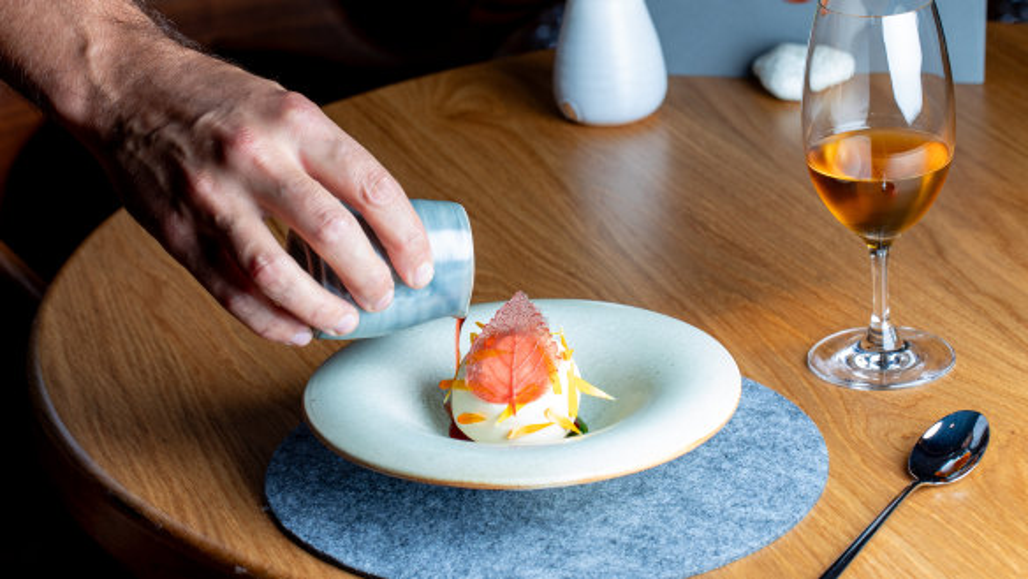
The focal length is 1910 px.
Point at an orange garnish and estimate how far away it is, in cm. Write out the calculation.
Location: (513, 356)
Edge pixels: (499, 402), (527, 296)
Size in the image = sqrt((527 - 499)^2 + (402 - 296)^2) = 110 px
Physical size: about 6.1 cm
Depth = focal length * physical size / size in the image = 1910 * 6.1 / 110 = 105.9 cm
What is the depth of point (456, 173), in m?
1.484
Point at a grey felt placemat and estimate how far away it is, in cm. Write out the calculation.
Location: (565, 518)
Edge pixels: (286, 528), (819, 491)
Size in the image = sqrt((819 - 286)^2 + (528 - 491)^2) = 534 px
Physical size: about 28.7 cm
Depth = focal length * physical size / size in the image = 1910 * 28.7 / 534 = 102.7 cm
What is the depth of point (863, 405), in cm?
109.8
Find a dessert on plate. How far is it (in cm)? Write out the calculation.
Location: (518, 381)
Edge pixels: (504, 442), (534, 305)
Size in the image = sqrt((534 - 504)^2 + (442 - 305)^2) = 140 px
Physical size: about 7.8 cm
Depth = focal length * physical size / size in the image = 1910 * 7.8 / 140 = 106.4 cm
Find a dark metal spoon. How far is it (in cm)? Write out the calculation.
Location: (932, 467)
Edge pixels: (822, 578), (983, 416)
Size in the image = sqrt((983 - 822)^2 + (578 - 416)^2) = 228 px
Physical size: about 12.4 cm
Depth = focal length * physical size / size in the image = 1910 * 12.4 / 228 = 103.9 cm
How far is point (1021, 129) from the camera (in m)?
1.441
